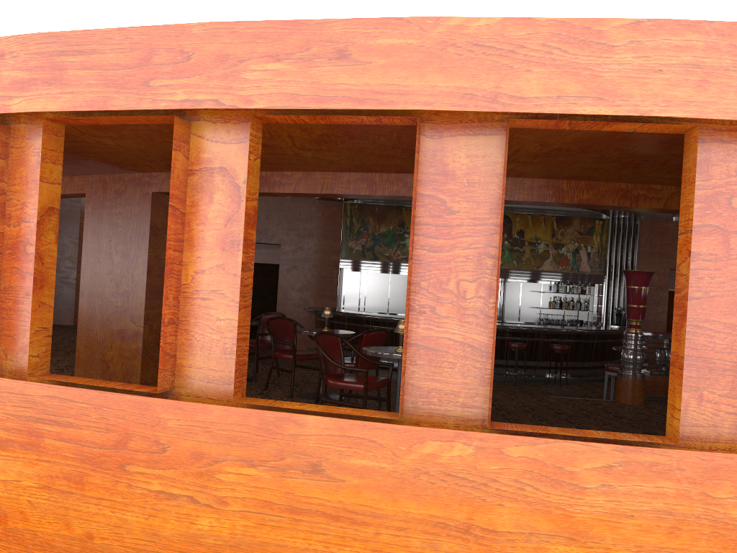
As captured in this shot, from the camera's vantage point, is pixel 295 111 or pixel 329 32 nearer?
pixel 329 32

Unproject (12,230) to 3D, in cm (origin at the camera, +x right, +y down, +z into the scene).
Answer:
(-212, -33, 380)

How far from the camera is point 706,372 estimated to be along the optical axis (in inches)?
119

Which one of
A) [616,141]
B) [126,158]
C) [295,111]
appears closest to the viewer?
[295,111]

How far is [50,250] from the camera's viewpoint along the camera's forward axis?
12.0 feet

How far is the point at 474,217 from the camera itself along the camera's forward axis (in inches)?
123

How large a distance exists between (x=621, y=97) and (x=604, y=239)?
13.0 m

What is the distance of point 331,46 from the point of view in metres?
3.05

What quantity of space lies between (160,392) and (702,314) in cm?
271

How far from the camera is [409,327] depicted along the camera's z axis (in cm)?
318

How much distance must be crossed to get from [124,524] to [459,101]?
2.68 m

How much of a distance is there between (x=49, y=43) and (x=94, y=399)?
6.34 ft

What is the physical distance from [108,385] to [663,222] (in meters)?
14.1

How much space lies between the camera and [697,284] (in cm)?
302

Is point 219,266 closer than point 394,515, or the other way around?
point 394,515

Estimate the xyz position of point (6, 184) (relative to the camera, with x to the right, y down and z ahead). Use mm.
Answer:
(-2169, -602, 3820)

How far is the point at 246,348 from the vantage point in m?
3.32

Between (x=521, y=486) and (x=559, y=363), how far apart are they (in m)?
10.0

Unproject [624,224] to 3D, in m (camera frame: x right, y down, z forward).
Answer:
(5.94, -1.42, 14.81)

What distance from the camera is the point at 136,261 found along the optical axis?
6.61m

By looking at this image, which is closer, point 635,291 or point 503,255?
point 635,291

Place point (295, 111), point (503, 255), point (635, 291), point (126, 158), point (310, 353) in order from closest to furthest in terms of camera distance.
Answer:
1. point (295, 111)
2. point (126, 158)
3. point (310, 353)
4. point (635, 291)
5. point (503, 255)

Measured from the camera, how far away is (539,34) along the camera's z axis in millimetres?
2892
